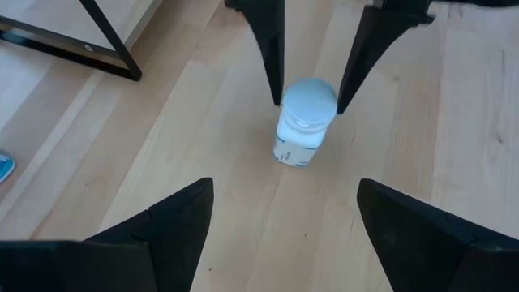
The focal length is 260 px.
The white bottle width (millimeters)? A grasp on the white bottle requires a jaw opening of about 35 mm.
